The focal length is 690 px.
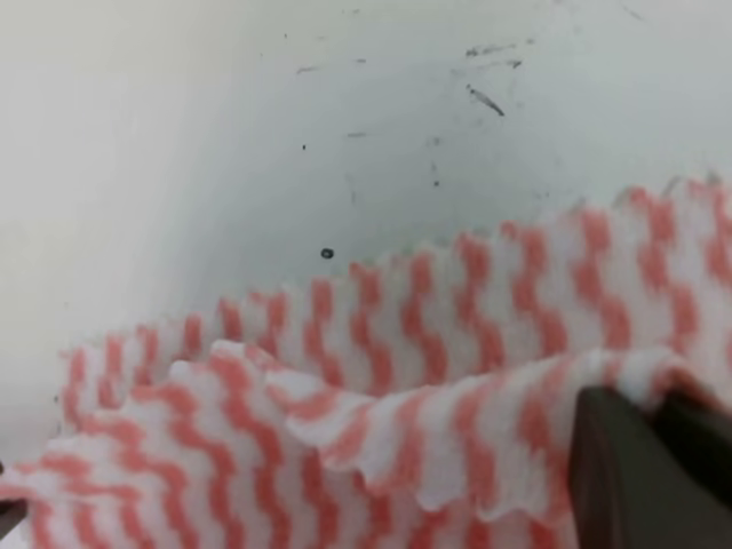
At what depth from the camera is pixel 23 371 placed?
0.753 feet

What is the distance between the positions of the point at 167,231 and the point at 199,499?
87 millimetres

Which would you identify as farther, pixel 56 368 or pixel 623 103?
pixel 56 368

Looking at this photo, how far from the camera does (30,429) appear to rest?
223 mm

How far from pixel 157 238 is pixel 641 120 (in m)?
0.14

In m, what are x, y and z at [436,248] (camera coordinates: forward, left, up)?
(0.183, -0.022, 0.012)

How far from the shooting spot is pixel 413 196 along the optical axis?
18.9 centimetres

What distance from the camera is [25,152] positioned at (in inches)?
9.76

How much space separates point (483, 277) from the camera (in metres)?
0.18

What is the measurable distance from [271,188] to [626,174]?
0.321ft

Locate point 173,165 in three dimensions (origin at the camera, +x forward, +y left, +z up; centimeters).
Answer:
(22.3, 5.7, 4.2)

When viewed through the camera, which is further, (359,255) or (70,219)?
(70,219)

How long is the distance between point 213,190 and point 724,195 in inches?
5.49

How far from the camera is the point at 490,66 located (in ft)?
0.62

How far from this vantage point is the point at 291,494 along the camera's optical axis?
0.17 m

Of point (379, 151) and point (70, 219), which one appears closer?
point (379, 151)

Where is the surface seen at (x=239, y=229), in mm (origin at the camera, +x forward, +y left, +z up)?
(208, 34, 20)

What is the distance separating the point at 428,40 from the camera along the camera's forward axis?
0.20m

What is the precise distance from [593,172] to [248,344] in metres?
0.10

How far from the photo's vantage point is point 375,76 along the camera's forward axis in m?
0.20

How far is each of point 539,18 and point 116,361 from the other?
154 millimetres
